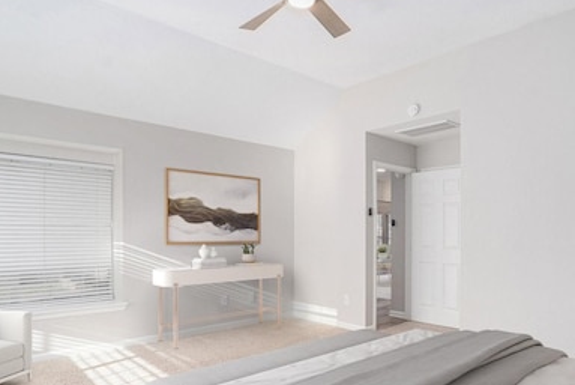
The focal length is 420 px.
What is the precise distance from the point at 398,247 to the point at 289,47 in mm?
3038

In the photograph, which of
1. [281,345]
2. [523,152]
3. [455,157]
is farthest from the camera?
[455,157]

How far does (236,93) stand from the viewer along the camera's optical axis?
4768 mm

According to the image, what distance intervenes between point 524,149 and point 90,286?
14.3 ft

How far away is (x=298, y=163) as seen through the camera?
5.96 metres

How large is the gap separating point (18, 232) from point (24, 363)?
1309mm

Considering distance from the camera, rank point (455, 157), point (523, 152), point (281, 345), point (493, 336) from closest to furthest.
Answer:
point (493, 336)
point (523, 152)
point (281, 345)
point (455, 157)

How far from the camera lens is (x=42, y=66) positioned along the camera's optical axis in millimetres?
3759

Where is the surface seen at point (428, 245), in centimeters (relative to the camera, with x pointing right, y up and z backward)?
(186, -71, -538)

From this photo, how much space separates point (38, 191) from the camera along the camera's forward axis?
416cm

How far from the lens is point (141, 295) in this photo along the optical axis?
4.50 metres

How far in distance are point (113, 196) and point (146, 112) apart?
0.95m

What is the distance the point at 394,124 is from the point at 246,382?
3.62 m

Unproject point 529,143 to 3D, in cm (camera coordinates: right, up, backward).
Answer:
(209, 41, -358)

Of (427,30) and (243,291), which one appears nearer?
(427,30)

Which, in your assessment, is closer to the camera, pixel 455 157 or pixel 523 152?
pixel 523 152

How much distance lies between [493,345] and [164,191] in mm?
3747

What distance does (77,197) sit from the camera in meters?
4.37

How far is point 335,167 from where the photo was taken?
17.7 feet

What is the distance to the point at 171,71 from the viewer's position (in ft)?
13.9

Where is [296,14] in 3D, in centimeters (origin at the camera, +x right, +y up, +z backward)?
(9, 142, -359)

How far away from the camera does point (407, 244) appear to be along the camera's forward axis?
5.64m

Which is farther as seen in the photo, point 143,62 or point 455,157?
point 455,157
